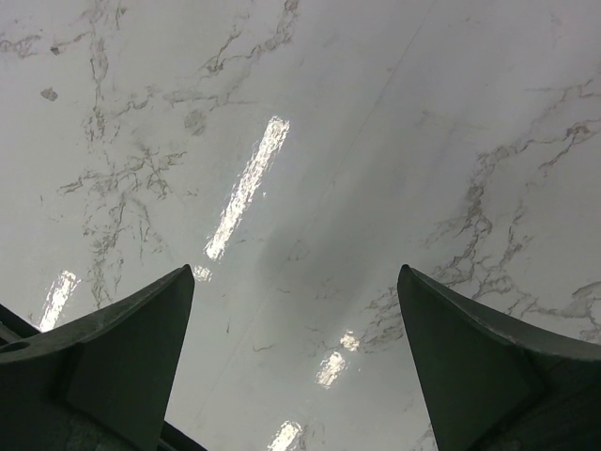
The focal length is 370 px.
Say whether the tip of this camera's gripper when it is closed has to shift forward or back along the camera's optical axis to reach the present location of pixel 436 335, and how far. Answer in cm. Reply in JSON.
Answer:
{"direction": "back", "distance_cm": 3.9}

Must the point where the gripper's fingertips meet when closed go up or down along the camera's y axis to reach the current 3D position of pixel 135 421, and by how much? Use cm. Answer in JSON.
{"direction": "down", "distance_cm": 3.2}

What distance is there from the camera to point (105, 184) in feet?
0.693

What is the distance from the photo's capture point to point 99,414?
81 mm

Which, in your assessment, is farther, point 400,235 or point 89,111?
point 89,111

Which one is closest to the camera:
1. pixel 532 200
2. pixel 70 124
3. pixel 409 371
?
pixel 532 200

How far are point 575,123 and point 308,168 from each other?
0.121 meters

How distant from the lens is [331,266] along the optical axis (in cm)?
19.0

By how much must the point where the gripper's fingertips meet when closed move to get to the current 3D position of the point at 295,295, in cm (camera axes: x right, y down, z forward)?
(0.0, 1.6, 4.7)

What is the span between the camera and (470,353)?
88 mm

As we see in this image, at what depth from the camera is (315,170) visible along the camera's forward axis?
0.185 m

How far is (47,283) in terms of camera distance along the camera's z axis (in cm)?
22.9

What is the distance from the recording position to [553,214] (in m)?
0.166

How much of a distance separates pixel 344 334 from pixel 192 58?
0.541 feet

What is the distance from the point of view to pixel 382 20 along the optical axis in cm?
17.0

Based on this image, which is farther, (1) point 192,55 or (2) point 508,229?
(1) point 192,55

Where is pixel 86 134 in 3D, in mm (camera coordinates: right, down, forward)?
(-122, -53, 209)

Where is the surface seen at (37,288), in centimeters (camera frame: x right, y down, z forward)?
(-16.7, 4.0, 23.2)

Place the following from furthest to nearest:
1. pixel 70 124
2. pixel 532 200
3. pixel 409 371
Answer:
pixel 70 124
pixel 409 371
pixel 532 200

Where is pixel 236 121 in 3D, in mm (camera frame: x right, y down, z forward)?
(-33, -54, 190)

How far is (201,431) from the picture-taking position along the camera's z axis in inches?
8.68

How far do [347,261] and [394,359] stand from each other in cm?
5.7

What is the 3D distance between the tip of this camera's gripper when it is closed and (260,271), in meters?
0.053

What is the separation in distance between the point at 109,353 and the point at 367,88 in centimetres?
15.3

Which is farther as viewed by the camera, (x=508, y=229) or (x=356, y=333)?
(x=356, y=333)

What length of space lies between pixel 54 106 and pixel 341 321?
204 mm

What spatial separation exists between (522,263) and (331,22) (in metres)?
0.146
